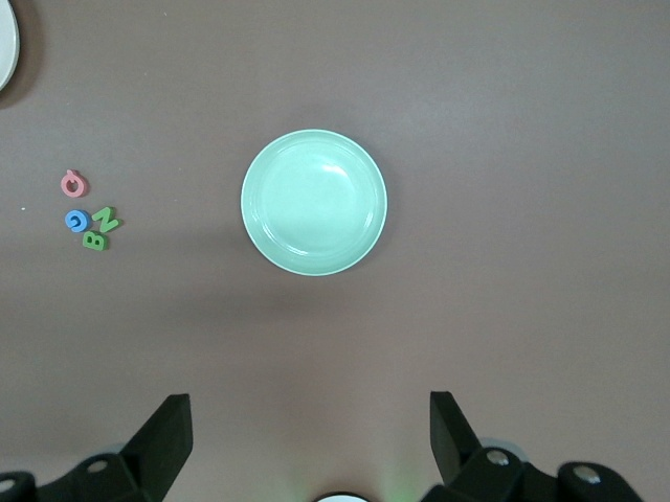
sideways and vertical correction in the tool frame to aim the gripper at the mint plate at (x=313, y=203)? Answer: It's 1.9 centimeters to the left and 8.1 centimeters up.
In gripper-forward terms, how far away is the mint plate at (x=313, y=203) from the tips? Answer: The mint plate at (x=313, y=203) is 41.9 centimeters ahead.
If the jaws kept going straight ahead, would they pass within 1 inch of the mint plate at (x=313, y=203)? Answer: no
